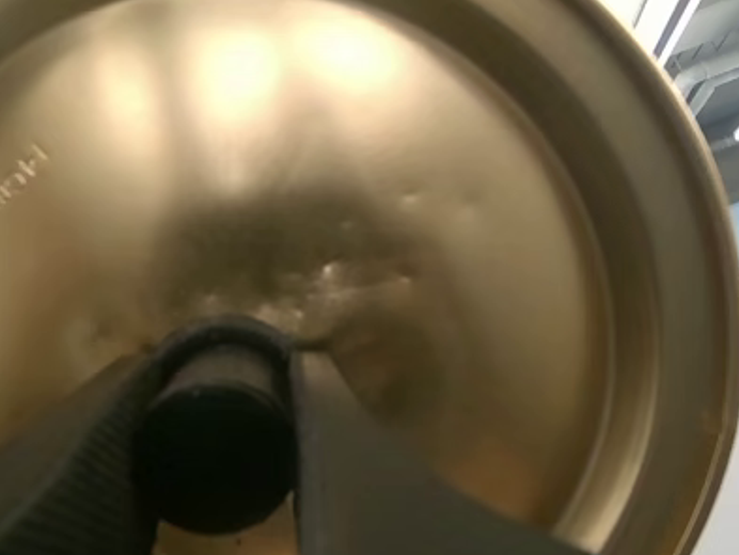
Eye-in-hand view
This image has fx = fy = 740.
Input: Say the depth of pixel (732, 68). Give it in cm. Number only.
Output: 408.5
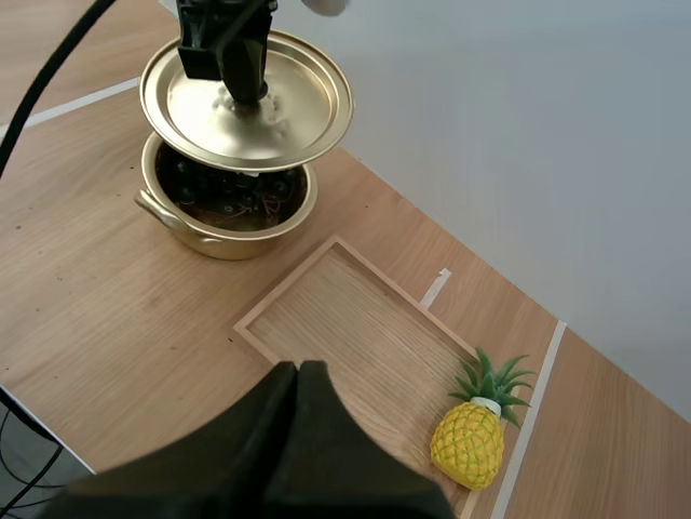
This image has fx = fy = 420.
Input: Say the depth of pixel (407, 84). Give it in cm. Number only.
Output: 47.6
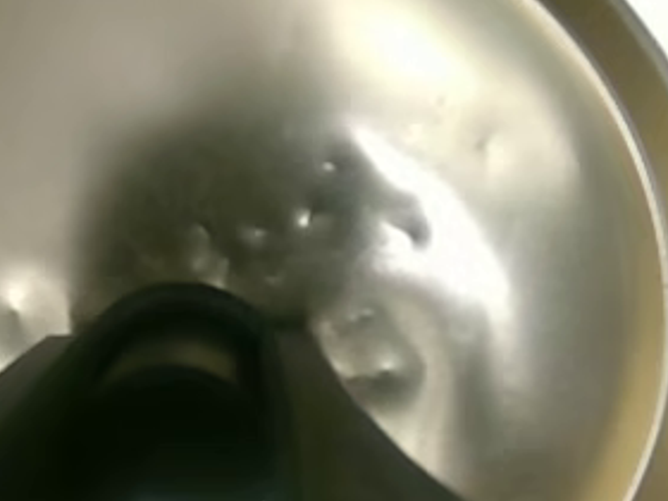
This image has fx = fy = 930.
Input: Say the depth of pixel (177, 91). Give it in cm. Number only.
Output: 12.9
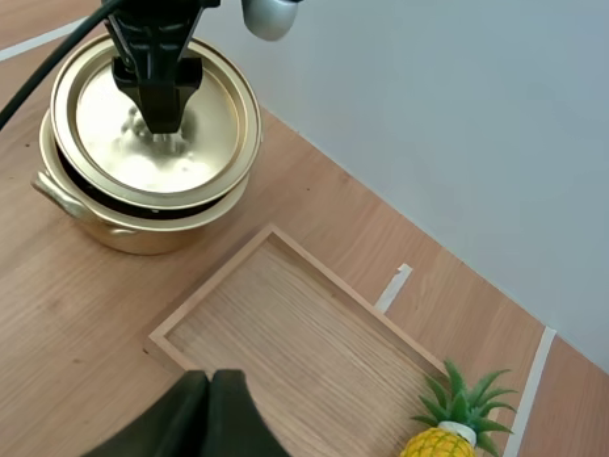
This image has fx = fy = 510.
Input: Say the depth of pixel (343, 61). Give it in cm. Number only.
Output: 51.0
